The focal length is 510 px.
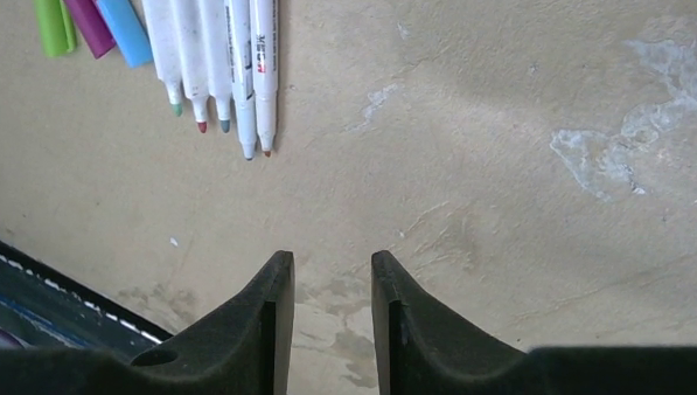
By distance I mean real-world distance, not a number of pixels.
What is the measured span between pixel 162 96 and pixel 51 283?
0.762 ft

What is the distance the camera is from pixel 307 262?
262 millimetres

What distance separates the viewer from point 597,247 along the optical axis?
195 mm

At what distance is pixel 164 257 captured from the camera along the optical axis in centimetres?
30.8

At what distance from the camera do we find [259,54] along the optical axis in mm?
193

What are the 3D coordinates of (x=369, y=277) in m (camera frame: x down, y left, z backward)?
(0.040, -0.010, -0.251)

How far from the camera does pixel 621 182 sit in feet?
0.586

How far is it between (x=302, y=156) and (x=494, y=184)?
83 mm

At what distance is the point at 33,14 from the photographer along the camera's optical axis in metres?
0.238

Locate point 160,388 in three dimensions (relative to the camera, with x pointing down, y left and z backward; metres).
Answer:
(0.017, 0.017, -0.043)

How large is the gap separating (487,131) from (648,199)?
0.060m

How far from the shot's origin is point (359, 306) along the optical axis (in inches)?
10.49

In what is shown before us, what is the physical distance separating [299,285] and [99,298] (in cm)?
18.9

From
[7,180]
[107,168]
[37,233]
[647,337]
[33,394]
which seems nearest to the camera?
[33,394]

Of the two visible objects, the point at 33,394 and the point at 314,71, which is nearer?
the point at 33,394

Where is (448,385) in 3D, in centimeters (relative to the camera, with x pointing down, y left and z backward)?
(1.8, -0.9, -4.8)

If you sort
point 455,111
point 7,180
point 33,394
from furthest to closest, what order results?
point 7,180
point 455,111
point 33,394

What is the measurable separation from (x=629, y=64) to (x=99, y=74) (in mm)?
226

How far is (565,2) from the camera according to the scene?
0.155 m

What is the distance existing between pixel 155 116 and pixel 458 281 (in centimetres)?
16.5

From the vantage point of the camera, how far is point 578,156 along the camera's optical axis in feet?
0.587

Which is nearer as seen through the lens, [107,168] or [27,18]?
[27,18]

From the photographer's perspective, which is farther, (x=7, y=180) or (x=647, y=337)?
(x=7, y=180)
